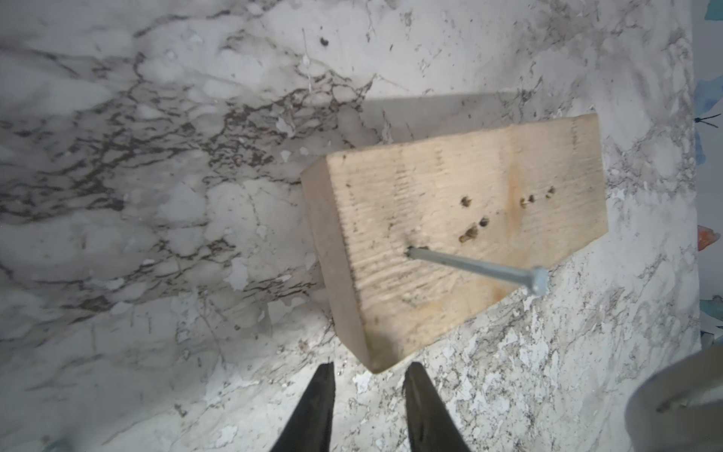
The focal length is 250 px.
Please give the horizontal and the vertical move that line up the jaws with the wooden block located at <518, 179>.
3.1 inches to the right, then 2.0 inches up

How much approach distance remains between the fingertips and the wooden block located at <518, 179>?
2.6 inches

